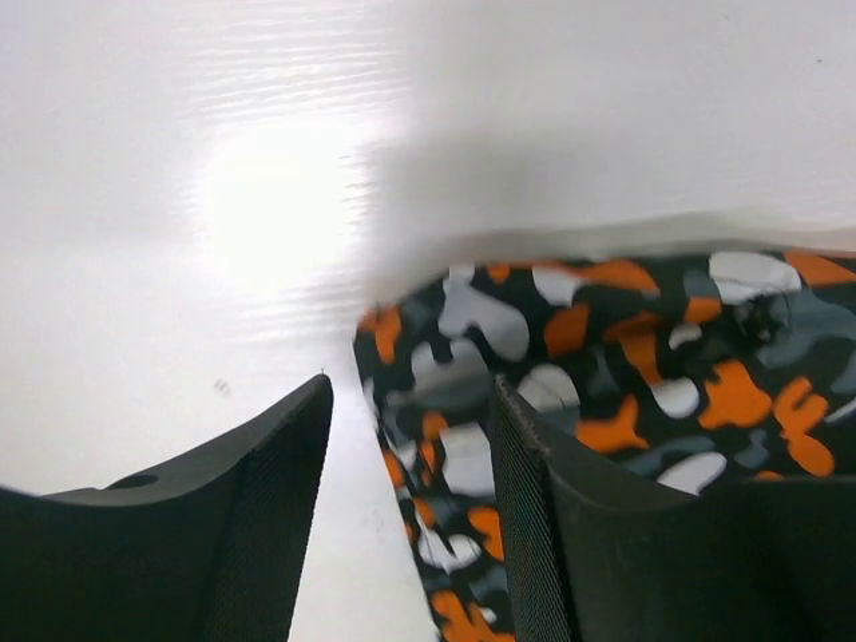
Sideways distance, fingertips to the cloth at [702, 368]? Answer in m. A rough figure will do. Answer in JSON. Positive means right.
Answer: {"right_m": 0.10}
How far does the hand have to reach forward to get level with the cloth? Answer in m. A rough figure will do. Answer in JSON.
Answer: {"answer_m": 0.02}
